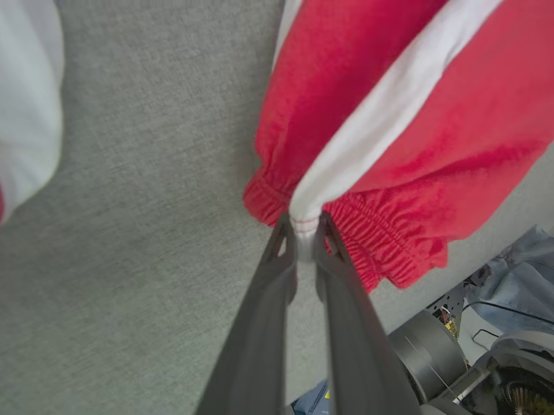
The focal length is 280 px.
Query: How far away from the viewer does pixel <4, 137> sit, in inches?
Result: 3.4 in
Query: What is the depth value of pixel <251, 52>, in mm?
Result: 116 mm
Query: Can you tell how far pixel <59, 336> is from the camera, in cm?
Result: 12.9 cm
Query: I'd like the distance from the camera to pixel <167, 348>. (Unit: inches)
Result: 5.9 in
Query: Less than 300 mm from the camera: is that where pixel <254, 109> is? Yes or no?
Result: Yes
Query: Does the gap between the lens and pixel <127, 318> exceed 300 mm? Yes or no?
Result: No
